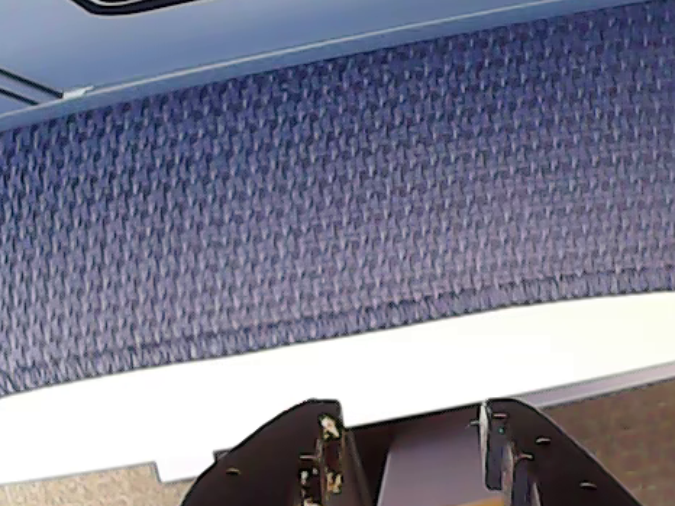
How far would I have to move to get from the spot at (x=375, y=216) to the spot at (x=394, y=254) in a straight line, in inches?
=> ~0.6 inches.
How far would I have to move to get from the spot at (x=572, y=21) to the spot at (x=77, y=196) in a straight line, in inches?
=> ~7.8 inches.
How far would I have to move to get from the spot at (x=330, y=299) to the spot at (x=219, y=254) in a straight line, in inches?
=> ~1.8 inches.
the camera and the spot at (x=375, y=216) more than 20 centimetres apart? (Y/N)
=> Y.
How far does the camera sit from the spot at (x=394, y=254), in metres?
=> ~0.355 metres.
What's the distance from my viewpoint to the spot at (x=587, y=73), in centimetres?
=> ~34.5 centimetres.
